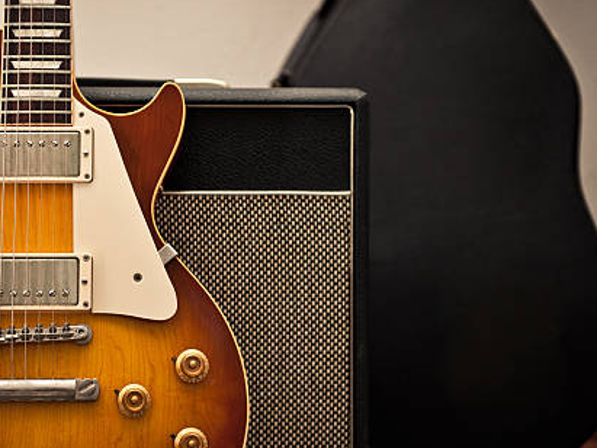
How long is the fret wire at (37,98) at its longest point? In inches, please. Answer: about 2.2 inches
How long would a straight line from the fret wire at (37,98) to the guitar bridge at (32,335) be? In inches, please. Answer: about 7.4 inches
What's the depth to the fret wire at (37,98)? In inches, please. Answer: about 35.0 inches
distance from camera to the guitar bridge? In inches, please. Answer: about 34.0 inches
